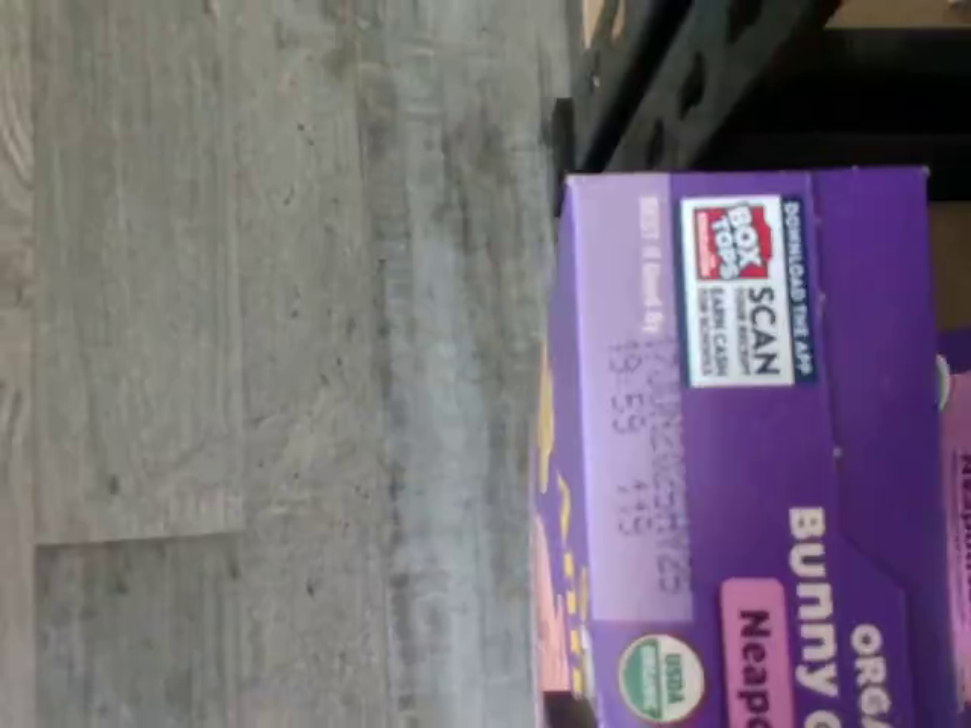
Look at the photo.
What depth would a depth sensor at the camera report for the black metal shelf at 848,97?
Around 298 mm
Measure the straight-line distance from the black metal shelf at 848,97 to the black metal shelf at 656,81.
Around 83 mm
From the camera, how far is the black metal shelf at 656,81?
Around 253 mm
